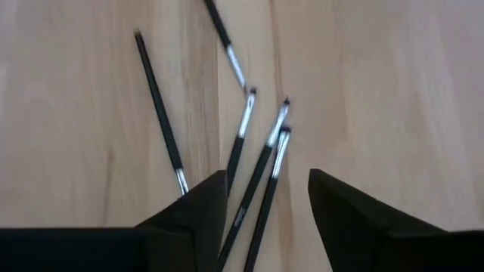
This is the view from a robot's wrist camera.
How far would the fingers have to move in a straight line to touch the thin stick at column 174, row 154? Roughly is fine.
Answer:
7 cm
